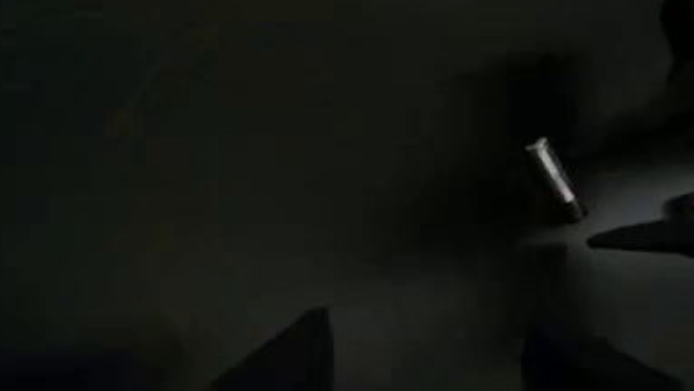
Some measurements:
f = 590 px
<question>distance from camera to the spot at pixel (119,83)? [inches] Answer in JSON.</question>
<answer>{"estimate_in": 6.5}</answer>
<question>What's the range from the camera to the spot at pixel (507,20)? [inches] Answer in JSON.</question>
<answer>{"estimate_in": 11.0}</answer>
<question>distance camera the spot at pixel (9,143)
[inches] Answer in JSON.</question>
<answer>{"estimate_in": 5.8}</answer>
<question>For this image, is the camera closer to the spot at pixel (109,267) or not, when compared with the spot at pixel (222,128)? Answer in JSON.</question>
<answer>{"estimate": true}</answer>
